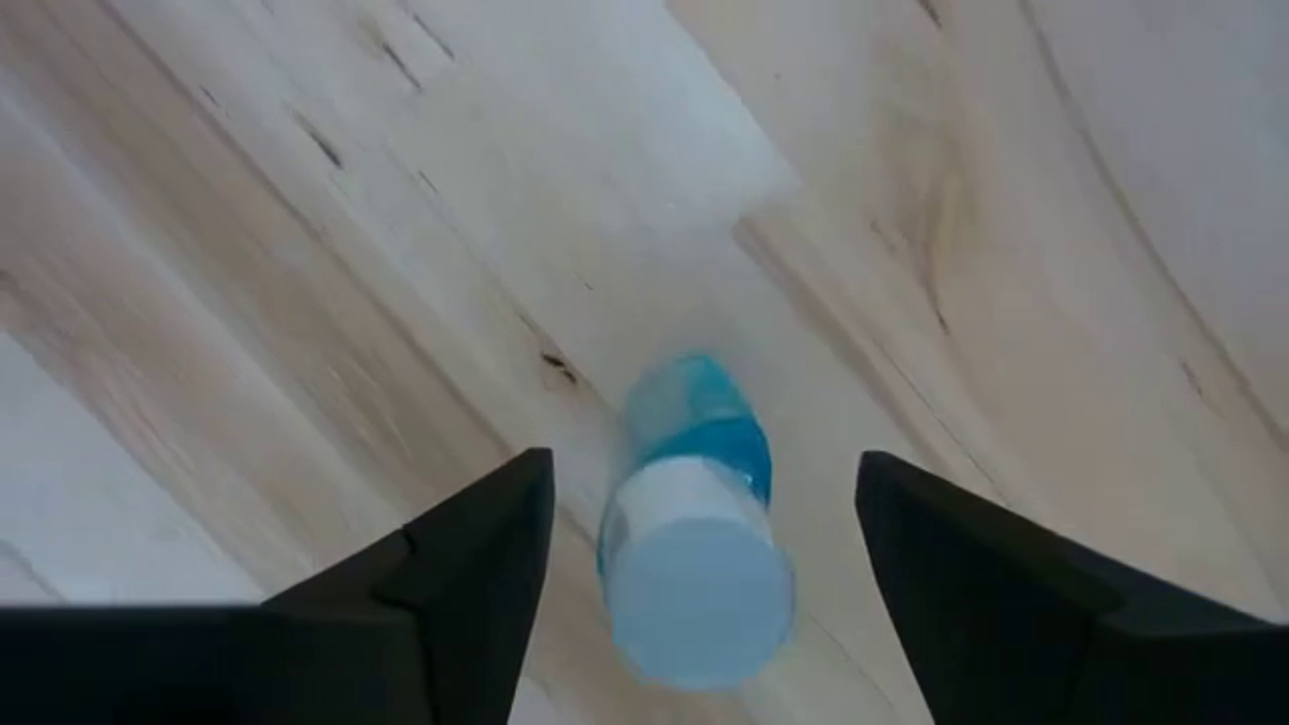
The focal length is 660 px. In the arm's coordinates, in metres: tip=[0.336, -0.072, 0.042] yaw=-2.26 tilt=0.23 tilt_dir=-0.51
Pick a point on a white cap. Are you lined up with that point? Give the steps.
White cap: at (691, 520)
Going straight down, the gripper lands at: (709, 475)
Error right in the image ≈ -0.003 m
Error up in the image ≈ 0.005 m (measured in the arm's xy plane; from this camera angle, the point appears below the landing spot)
Image right, in the arm's axes = (cos(yaw), sin(yaw)) = (cos(-2.26), sin(-2.26)) = (-0.636, -0.772)
Image up, in the arm's axes = (-sin(yaw), cos(yaw)) = (0.772, -0.636)
Move = error right × image right + error up × image up = -0.003 × (-0.636, -0.772) + 0.005 × (0.772, -0.636) = (0.006, -0.001) m
Target = tip + move = (0.336, -0.072) + (0.006, -0.001) = (0.342, -0.073) m
Distance to move = √(0.006² + (-0.001)²) = 0.006 m
Lined up (within 0.02 m)? 0.006 < 0.02, so yes
